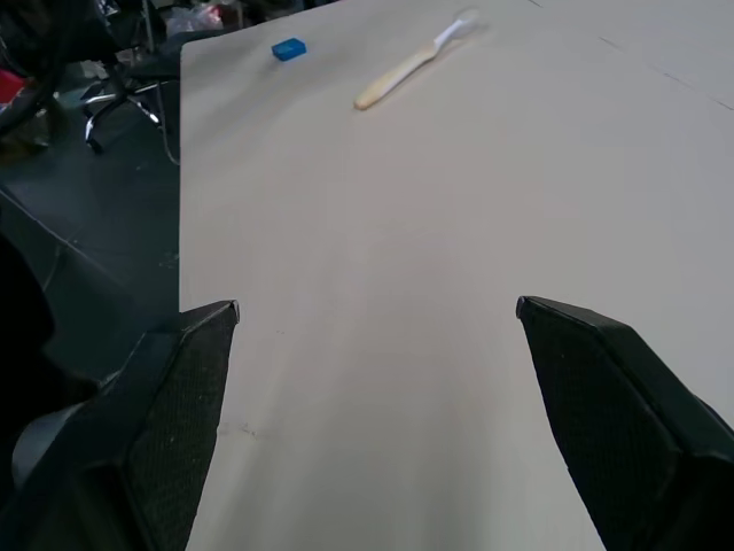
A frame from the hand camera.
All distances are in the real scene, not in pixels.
Question: How far do you reckon the spot at pixel 281,425 is from the spot at pixel 559,381? Round it. Don't use digits.
Answer: Six inches

Question: Estimate the distance that separates the spot at pixel 190,202 and the spot at pixel 453,475. Round it. Don't use digits.
Answer: Eleven inches

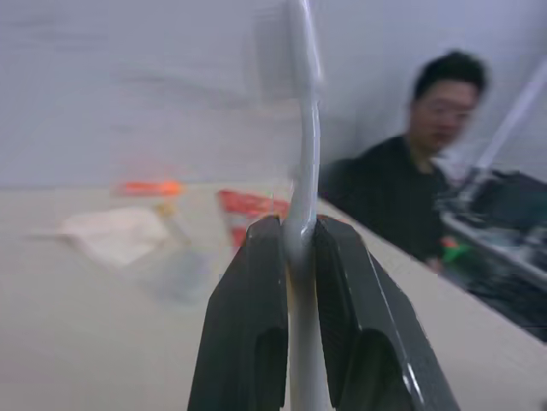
Question: How far do you reckon the spot at pixel 170,257 is from the spot at pixel 296,19? Round it. Don't use digits.
Answer: Fifteen inches

Question: Estimate the distance that separates the spot at pixel 263,263 and the spot at pixel 298,242. Round it. Don't use digits.
Answer: One inch

